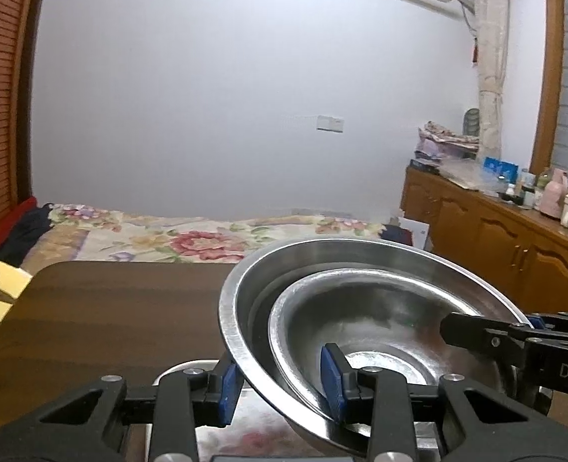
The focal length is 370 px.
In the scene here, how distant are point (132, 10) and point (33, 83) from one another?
0.739 m

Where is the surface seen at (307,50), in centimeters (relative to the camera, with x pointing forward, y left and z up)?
(210.8, -14.1, 110.9)

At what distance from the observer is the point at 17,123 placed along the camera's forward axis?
102.4 centimetres

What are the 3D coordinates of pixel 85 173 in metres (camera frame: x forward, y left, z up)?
(2.050, 1.210, 0.375)

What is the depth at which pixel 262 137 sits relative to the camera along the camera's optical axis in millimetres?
2235

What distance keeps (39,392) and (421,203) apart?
235.5cm

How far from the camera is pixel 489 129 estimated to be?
204.0 centimetres

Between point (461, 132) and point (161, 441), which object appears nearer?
point (161, 441)

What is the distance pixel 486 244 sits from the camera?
166.3cm

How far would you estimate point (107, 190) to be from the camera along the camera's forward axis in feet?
6.947

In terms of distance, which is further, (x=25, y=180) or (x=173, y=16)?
(x=173, y=16)

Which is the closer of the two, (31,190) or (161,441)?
(161,441)

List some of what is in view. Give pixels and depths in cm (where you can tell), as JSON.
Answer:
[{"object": "white tray", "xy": [183, 368]}, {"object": "dark wooden table", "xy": [108, 315], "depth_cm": 36.1}, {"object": "large outer bowl", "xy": [243, 300]}, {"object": "smaller bowl", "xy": [383, 320], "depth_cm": 21.8}]

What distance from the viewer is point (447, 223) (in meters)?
2.023

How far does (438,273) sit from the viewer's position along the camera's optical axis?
226 mm

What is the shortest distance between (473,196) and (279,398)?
1.972 meters

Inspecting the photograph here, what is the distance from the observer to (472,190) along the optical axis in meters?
1.845

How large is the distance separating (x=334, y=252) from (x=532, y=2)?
252.8cm
